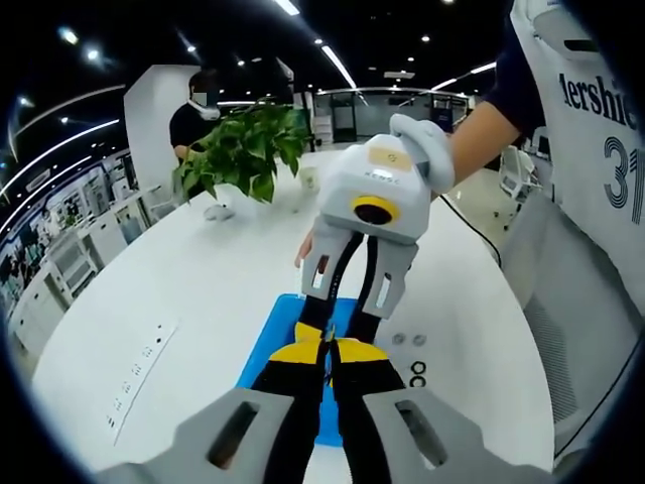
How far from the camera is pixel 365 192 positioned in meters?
0.113

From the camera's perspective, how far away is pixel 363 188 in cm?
11.3

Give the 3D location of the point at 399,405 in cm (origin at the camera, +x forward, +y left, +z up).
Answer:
(5.0, -2.3, -5.1)

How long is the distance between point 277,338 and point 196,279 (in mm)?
268

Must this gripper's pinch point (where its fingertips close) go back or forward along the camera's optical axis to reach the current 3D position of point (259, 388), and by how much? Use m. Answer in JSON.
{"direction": "back", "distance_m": 0.056}

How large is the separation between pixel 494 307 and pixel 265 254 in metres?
0.450

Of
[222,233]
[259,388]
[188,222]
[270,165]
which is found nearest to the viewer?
[259,388]

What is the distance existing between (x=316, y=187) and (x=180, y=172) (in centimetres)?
48.6

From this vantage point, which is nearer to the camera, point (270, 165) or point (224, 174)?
point (224, 174)

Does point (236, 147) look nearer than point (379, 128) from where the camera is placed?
Yes

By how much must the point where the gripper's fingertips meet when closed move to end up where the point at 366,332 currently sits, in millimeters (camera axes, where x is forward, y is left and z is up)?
(29, -26, -7)

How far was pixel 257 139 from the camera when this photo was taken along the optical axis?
0.438 meters

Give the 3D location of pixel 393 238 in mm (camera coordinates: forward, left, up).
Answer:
(153, -50, 4)

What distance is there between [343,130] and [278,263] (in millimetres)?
6346

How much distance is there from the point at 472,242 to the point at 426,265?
15.4cm

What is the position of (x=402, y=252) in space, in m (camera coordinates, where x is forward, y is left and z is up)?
(0.159, -0.059, -0.007)

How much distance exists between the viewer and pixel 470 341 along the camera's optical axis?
21.5 centimetres

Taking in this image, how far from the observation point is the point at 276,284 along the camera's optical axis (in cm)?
36.1

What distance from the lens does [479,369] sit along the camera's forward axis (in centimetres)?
17.7

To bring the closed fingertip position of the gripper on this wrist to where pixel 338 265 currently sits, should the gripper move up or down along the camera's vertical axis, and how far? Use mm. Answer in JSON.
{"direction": "up", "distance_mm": 41}

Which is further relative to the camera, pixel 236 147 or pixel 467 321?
pixel 236 147

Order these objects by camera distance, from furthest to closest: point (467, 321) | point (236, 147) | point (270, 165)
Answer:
point (270, 165) → point (236, 147) → point (467, 321)

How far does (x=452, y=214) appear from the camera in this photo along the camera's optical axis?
1.703 feet

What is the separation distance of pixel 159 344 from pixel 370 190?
0.386 meters

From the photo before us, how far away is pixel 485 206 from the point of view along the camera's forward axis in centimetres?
231.8

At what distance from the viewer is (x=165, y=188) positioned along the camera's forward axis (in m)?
2.081

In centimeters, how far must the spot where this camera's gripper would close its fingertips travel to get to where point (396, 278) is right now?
7.1
